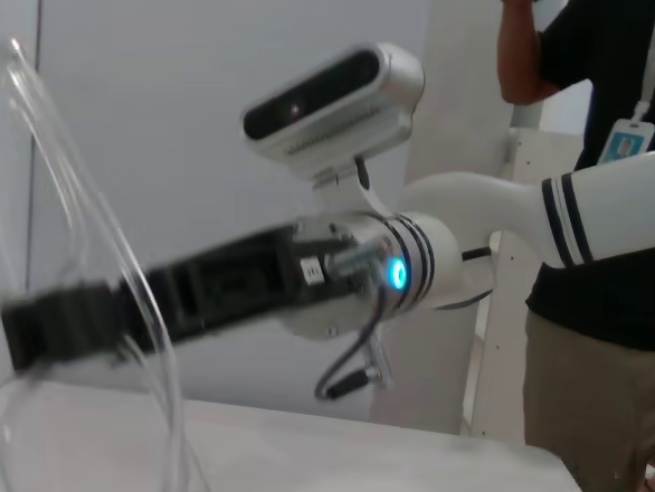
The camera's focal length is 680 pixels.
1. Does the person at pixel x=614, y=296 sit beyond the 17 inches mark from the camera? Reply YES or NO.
YES.
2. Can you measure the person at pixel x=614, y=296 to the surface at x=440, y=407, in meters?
~1.033 meters.
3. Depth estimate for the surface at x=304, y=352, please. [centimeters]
~73.7 centimeters.
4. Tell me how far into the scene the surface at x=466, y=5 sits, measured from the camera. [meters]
~1.819 meters.
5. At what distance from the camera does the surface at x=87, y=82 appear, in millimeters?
~687 millimeters.
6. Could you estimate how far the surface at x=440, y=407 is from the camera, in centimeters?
~180.7 centimeters.
